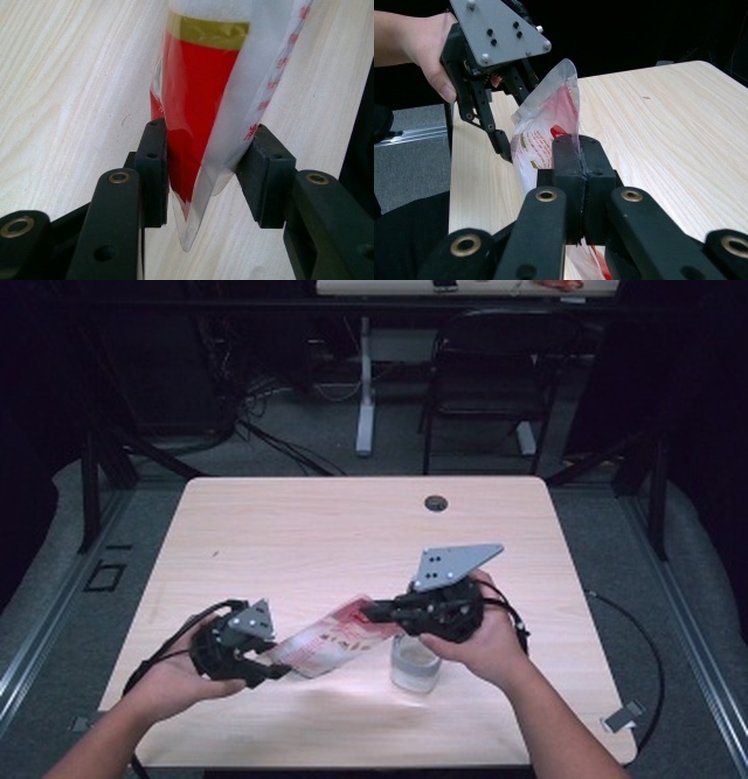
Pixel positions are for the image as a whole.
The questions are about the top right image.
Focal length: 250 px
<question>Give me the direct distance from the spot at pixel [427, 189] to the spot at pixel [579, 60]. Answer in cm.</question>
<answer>approx. 96 cm</answer>
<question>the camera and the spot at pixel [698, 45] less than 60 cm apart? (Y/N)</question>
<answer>N</answer>
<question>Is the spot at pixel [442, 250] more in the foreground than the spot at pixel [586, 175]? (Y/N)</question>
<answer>Y</answer>
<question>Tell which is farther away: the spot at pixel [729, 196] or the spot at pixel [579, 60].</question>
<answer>the spot at pixel [579, 60]</answer>
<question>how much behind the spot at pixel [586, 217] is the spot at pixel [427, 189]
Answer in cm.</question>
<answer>approx. 100 cm</answer>
